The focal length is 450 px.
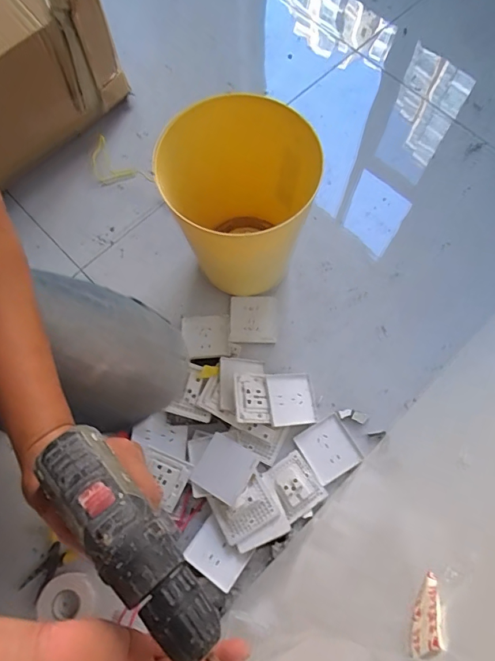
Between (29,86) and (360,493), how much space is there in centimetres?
87.2

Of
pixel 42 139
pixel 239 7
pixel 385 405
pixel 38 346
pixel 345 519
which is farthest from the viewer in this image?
pixel 239 7

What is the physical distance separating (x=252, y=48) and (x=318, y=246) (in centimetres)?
65.6

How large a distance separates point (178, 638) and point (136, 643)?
60mm

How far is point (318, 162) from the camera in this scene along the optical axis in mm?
634

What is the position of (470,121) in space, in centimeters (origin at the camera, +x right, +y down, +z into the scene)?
(47.6, -44.5, 93.7)

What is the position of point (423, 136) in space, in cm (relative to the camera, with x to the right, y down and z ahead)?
(40.9, -44.8, 102.2)

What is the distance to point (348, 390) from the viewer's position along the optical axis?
77.3 cm

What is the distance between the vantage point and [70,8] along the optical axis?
0.712 m

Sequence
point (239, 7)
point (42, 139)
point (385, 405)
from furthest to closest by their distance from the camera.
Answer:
point (239, 7)
point (42, 139)
point (385, 405)

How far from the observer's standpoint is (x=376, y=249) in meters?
0.876

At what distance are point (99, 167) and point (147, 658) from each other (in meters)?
0.839

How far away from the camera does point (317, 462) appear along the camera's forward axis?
0.734 m

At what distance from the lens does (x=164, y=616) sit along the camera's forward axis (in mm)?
281

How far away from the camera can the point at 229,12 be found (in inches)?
45.64

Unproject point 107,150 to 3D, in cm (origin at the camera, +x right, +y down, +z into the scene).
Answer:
(-28.5, -36.7, 90.8)

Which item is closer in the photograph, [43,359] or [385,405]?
[43,359]

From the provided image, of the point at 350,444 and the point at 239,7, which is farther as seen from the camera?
the point at 239,7

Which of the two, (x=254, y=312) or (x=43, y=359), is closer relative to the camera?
(x=43, y=359)

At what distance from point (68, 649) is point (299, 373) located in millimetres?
556

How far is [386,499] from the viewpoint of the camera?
0.704 m

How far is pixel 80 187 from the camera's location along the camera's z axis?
2.915 feet

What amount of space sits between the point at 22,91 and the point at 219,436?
67.0 centimetres
